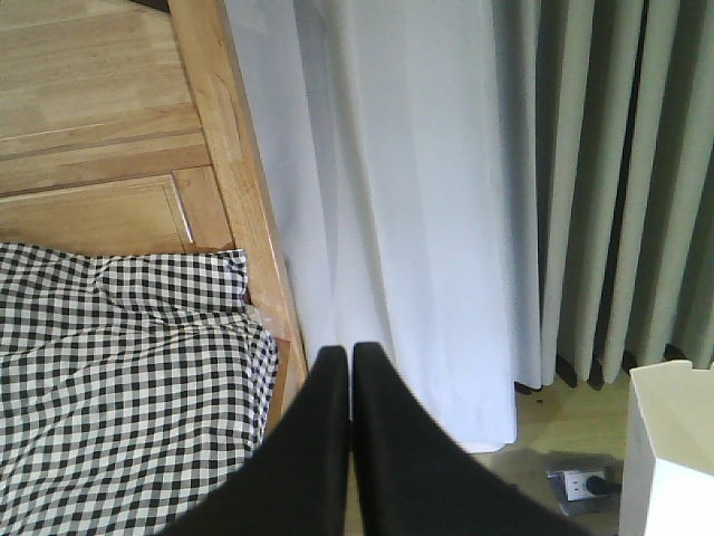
How far is the spot at pixel (136, 364) from the spot at pixel (575, 168)?
[A] 400 millimeters [B] 837 millimeters
B
Between the spot at pixel (373, 501) and the spot at pixel (216, 463), what's the distance?
[A] 621 millimeters [B] 1268 millimeters [C] 2589 millimeters [D] 5288 millimeters
A
Estimate the distance between the camera and the spot at pixel (136, 364).
[A] 749 millimeters [B] 1224 millimeters
A
Please tell me the depth of the spot at pixel (575, 168) as seen from the camera.
[A] 1747 millimeters [B] 1059 millimeters
B
Say the depth of the spot at pixel (348, 456).
[A] 401 millimeters [B] 196 millimeters [C] 47 millimeters [D] 96 millimeters
D
